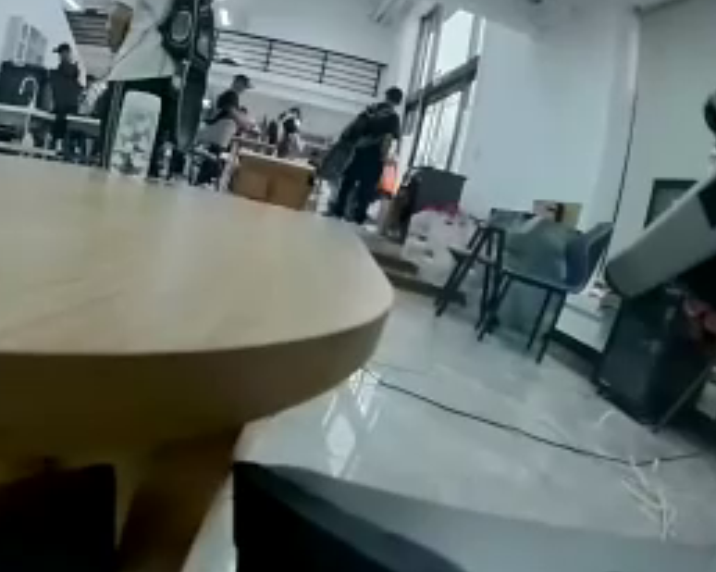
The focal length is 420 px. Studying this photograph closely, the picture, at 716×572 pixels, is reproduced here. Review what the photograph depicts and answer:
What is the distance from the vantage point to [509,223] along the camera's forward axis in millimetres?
3015

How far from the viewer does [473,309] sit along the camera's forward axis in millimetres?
3567

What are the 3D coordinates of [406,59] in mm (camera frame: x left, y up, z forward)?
(-930, 3407, 6294)

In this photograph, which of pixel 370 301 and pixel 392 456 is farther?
pixel 392 456

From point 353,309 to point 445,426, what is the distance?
117.1cm

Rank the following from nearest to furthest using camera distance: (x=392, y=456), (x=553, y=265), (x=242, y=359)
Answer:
(x=242, y=359)
(x=392, y=456)
(x=553, y=265)

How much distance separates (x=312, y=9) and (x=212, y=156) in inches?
119.40

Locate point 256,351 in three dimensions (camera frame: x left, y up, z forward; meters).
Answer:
(0.016, -0.011, 0.067)

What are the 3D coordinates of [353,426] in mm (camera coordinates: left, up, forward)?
(-2, -333, 1018)

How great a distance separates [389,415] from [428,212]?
2.774 meters

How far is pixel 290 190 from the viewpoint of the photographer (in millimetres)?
3404

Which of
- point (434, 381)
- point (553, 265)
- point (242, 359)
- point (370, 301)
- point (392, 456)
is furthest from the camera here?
point (553, 265)

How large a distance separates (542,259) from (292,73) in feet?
13.956

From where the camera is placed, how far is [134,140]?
600 millimetres

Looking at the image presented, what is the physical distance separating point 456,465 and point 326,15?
236.39 inches

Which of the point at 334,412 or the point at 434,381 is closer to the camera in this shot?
the point at 334,412

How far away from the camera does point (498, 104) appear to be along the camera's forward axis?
4431mm

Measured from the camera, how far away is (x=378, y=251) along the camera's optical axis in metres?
3.688

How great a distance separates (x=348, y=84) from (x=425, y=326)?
176.99 inches

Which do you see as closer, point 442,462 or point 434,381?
point 442,462

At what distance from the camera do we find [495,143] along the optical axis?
438.8cm

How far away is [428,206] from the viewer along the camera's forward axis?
4317mm

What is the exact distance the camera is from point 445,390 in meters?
1.485
